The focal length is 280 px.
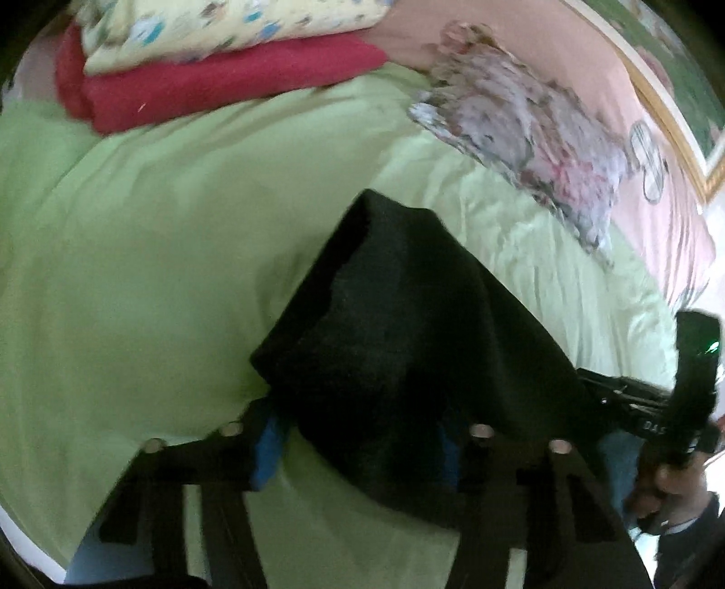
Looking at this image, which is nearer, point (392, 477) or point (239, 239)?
point (392, 477)

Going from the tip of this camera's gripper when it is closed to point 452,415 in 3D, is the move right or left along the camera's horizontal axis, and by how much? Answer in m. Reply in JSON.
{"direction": "right", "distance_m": 0.034}

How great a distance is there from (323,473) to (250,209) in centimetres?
14.3

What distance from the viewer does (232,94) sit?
0.195 metres

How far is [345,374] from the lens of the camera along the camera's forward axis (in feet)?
0.308

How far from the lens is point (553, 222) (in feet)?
1.123

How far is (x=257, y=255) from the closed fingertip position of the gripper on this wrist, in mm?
80

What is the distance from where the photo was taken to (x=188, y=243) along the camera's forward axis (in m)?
0.124

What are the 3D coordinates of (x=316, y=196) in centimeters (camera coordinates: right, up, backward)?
(-2.6, 7.1, -17.4)

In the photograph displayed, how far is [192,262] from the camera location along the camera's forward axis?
0.397 feet

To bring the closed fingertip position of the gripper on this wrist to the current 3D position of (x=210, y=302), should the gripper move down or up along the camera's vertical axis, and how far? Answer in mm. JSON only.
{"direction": "up", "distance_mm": 36}

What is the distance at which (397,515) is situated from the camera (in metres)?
0.098

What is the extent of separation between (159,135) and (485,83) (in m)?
0.455

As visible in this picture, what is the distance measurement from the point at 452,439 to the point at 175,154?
231 millimetres

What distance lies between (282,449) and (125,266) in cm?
11.4

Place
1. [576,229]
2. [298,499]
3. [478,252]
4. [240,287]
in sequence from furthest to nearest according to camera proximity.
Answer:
[576,229] > [478,252] > [240,287] > [298,499]

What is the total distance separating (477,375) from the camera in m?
0.109

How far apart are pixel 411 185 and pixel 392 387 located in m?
0.190

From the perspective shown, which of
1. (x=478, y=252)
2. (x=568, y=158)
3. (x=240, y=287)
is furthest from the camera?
(x=568, y=158)

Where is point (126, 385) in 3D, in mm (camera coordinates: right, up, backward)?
(-95, -33, -83)

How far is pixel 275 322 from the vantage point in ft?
0.411

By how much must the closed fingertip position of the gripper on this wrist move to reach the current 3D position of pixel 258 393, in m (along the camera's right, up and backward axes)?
(-0.040, -0.002, 0.023)

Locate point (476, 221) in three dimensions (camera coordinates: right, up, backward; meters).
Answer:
(0.114, 0.080, -0.242)

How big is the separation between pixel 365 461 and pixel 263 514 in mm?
47

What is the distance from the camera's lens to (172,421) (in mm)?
86

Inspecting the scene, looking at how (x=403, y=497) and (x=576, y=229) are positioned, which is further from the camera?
(x=576, y=229)
